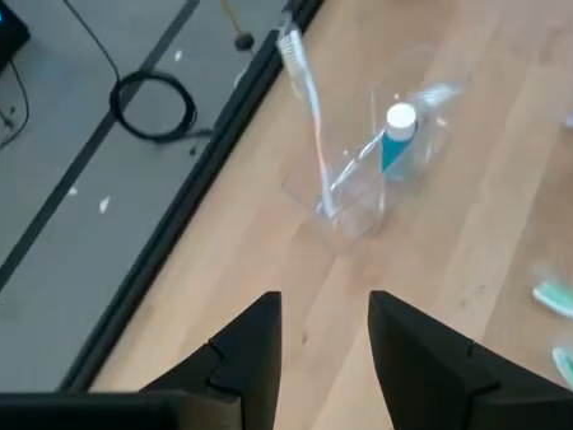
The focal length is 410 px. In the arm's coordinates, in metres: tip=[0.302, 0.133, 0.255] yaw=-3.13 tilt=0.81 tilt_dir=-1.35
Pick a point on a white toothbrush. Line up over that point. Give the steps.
White toothbrush: pixel (296, 59)
Where the gripper would land: (363, 385)
Error right in the image ~ -0.026 m
Error up in the image ~ 0.217 m
Image right, in the arm's axes = (cos(yaw), sin(yaw)) = (cos(-3.13), sin(-3.13)) = (-1.000, -0.012)
Image up, in the arm's axes = (-sin(yaw), cos(yaw)) = (0.012, -1.000)
Move = error right * image right + error up * image up = -0.026 * (-1.000, -0.012) + 0.217 * (0.012, -1.000) = (0.029, -0.217) m
Target = tip + move = (0.302, 0.133) + (0.029, -0.217) = (0.331, -0.084) m
Length of the move = sqrt(0.029**2 + (-0.217)**2) = 0.219 m
Lined up already (within 0.02 m)? 0.219 >= 0.02, so no
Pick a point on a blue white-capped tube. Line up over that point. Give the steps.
Blue white-capped tube: pixel (396, 138)
Where the gripper would land: (363, 385)
Error right in the image ~ 0.043 m
Error up in the image ~ 0.178 m
Image right, in the arm's axes = (cos(yaw), sin(yaw)) = (cos(-3.13), sin(-3.13)) = (-1.000, -0.012)
Image up, in the arm's axes = (-sin(yaw), cos(yaw)) = (0.012, -1.000)
Move = error right * image right + error up * image up = 0.043 * (-1.000, -0.012) + 0.178 * (0.012, -1.000) = (-0.041, -0.179) m
Target = tip + move = (0.302, 0.133) + (-0.041, -0.179) = (0.261, -0.046) m
Length of the move = sqrt((-0.041)**2 + (-0.179)**2) = 0.184 m
Lined up already (within 0.02 m)? 0.184 >= 0.02, so no
